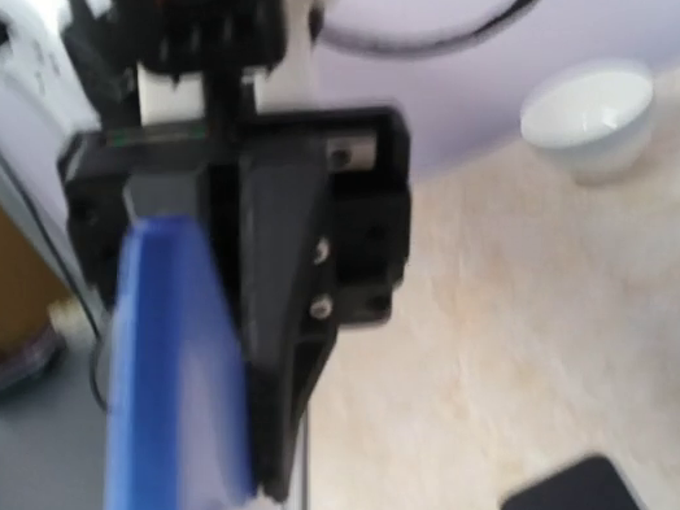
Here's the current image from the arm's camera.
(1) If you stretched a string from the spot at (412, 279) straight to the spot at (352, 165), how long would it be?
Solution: I get 0.409 m.
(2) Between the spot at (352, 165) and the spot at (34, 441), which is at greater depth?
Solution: The spot at (34, 441) is the farther one.
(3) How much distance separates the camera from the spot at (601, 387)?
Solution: The camera is 0.401 m from the spot at (601, 387).
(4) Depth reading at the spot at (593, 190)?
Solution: Around 0.559 m.
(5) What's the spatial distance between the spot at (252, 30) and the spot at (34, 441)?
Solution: Estimated: 0.676 m.
